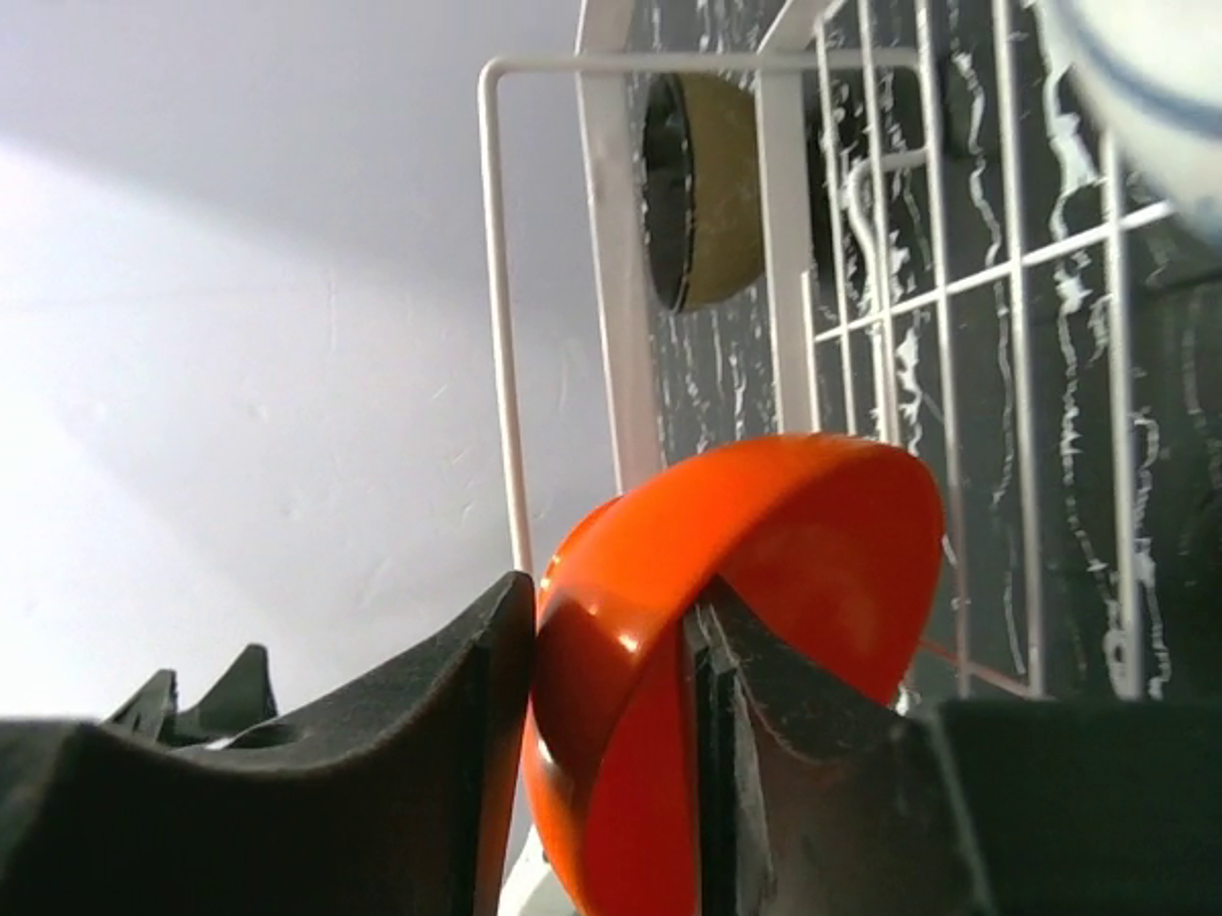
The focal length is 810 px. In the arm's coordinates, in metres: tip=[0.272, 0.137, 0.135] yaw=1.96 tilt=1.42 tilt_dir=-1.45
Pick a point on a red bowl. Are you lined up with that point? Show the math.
Red bowl: pixel (817, 551)
Where the gripper would land if lowered straight down: (1195, 526)
Offset right in the image ≈ -0.026 m
Offset up in the image ≈ -0.019 m
Image right, in the arm's axes = (cos(yaw), sin(yaw)) = (cos(1.96), sin(1.96)) = (-0.379, 0.925)
Image up, in the arm's axes = (-sin(yaw), cos(yaw)) = (-0.925, -0.379)
Move = offset right × image right + offset up × image up = -0.026 × (-0.379, 0.925) + (-0.019) × (-0.925, -0.379) = (0.027, -0.017) m
New position = tip + move = (0.272, 0.137) + (0.027, -0.017) = (0.299, 0.120) m
Length of the move = √(0.027² + (-0.017)²) = 0.032 m
Lined up (within 0.02 m)? 0.032 ≥ 0.02, so no
